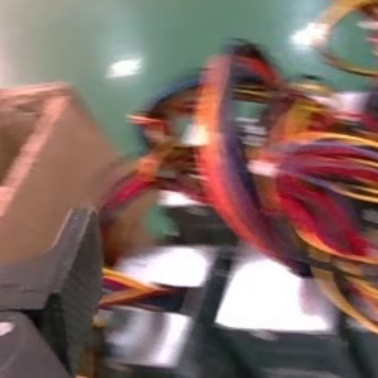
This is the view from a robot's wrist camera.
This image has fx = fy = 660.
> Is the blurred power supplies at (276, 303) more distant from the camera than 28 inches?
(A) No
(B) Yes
(A) No
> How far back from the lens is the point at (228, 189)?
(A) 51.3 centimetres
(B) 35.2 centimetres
(B) 35.2 centimetres
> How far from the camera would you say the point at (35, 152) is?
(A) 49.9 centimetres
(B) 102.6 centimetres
(A) 49.9 centimetres
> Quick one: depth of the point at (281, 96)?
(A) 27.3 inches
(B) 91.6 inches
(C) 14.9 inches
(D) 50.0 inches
(C) 14.9 inches
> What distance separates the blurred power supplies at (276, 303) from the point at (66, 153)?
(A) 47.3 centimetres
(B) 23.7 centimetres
(B) 23.7 centimetres
